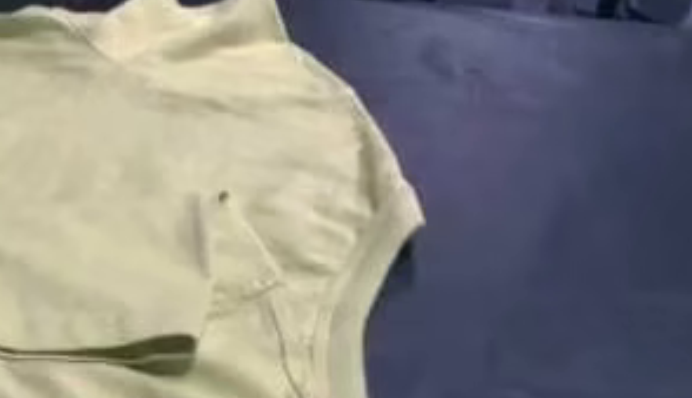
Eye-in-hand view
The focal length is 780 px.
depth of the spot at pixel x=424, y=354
29.8 cm, roughly.
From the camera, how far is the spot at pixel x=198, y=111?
I'd estimate 42.9 cm.
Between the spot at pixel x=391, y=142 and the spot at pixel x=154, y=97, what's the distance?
It comes to 13.7 cm.
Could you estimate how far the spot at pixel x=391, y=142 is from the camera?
About 42.2 cm from the camera.
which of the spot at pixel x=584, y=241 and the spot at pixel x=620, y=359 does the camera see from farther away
the spot at pixel x=584, y=241
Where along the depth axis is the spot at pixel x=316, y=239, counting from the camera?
34.5 cm or so.
